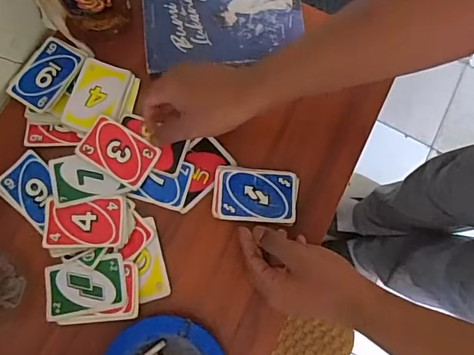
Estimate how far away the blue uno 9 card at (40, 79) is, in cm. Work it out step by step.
Endpoints: (69, 44), (24, 106)
Real span ≈ 9.1 cm
Span in the image = sqrt((69 - 24)^2 + (106 - 44)^2) = 77 px
Focal length ≈ 440 px
Distance from the camera = focal length * real span / span in the image = 440 * 9.1 / 77 = 52.0 cm
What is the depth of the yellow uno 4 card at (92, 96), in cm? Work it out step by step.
Endpoints: (113, 65), (83, 135)
Real span ≈ 8.9 cm
Span in the image = sqrt((113 - 83)^2 + (135 - 65)^2) = 76 px
Distance from the camera = focal length * real span / span in the image = 440 * 8.9 / 76 = 51.5 cm
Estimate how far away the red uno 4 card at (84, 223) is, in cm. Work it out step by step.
Endpoints: (44, 225), (127, 224)
Real span ≈ 9.1 cm
Span in the image = sqrt((127 - 44)^2 + (225 - 224)^2) = 83 px
Distance from the camera = focal length * real span / span in the image = 440 * 9.1 / 83 = 48.2 cm
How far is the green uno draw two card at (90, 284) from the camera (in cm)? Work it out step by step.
Endpoints: (45, 294), (126, 281)
Real span ≈ 8.7 cm
Span in the image = sqrt((126 - 45)^2 + (294 - 281)^2) = 82 px
Distance from the camera = focal length * real span / span in the image = 440 * 8.7 / 82 = 46.7 cm
